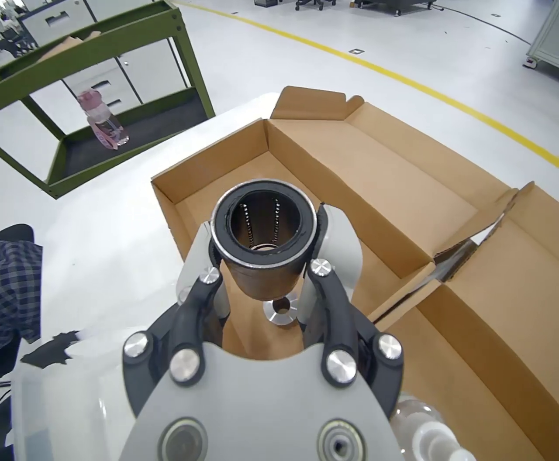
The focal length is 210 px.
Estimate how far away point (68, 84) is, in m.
1.306
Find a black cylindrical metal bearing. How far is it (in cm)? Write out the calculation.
Position in the image: (261, 265)
Opposite edges: (224, 261), (315, 209)
Apparent size = √((315 − 224)² + (261 − 209)²) = 105 px
Actual size ≈ 5.2 cm
Distance = focal length × actual size ÷ apparent size = 210 × 5.2 ÷ 105 = 10.4 cm
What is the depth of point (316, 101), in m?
0.378
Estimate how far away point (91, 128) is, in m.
0.905
